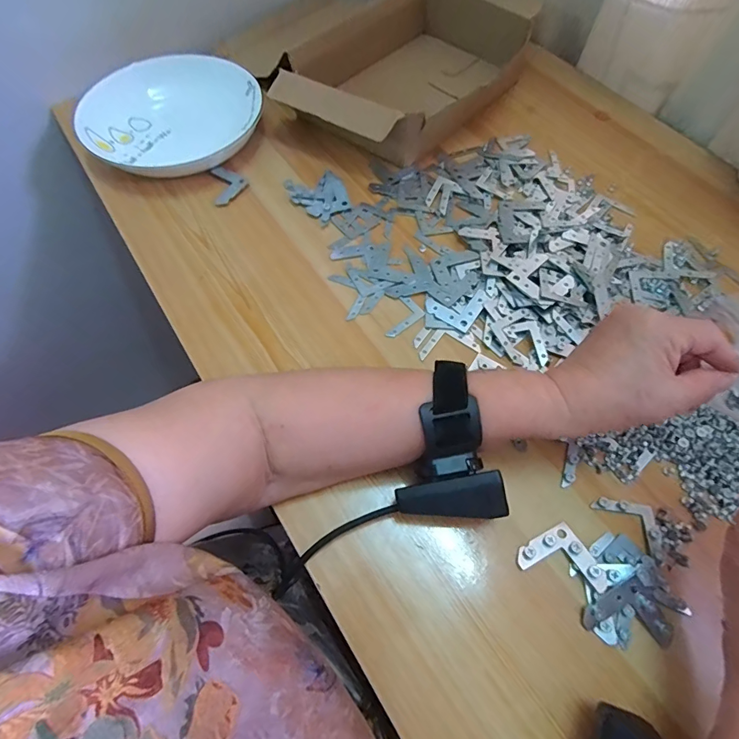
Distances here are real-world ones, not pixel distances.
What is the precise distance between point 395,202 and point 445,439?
0.966ft

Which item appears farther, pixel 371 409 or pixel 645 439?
pixel 645 439

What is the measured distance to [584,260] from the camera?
38.9cm

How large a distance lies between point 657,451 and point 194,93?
0.63 metres

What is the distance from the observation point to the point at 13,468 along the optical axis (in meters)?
0.16

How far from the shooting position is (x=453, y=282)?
1.286 ft

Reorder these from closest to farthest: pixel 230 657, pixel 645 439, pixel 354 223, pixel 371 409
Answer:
pixel 230 657
pixel 371 409
pixel 645 439
pixel 354 223

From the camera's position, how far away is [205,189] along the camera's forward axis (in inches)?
18.28

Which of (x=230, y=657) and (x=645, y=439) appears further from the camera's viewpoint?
(x=645, y=439)

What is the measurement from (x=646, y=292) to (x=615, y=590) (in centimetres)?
26.2

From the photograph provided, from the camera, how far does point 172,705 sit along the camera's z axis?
5.81 inches

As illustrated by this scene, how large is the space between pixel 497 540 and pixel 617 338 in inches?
6.17

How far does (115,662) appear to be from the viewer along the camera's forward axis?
0.14 metres

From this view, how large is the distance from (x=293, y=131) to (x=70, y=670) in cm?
56.6

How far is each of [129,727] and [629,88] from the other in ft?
2.42

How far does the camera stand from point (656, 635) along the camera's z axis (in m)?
0.26

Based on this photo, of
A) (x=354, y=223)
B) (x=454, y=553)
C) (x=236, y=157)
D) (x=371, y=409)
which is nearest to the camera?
(x=371, y=409)

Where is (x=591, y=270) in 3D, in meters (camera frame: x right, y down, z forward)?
(0.204, -0.091, 0.385)

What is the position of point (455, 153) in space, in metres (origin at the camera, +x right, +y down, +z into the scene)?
(0.101, -0.254, 0.490)

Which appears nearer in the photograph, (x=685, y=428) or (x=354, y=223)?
(x=685, y=428)

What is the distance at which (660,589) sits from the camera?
0.28 meters

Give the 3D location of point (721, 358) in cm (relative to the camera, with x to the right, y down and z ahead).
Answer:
(20.7, -0.7, 24.6)

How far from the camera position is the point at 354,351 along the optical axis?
1.208ft
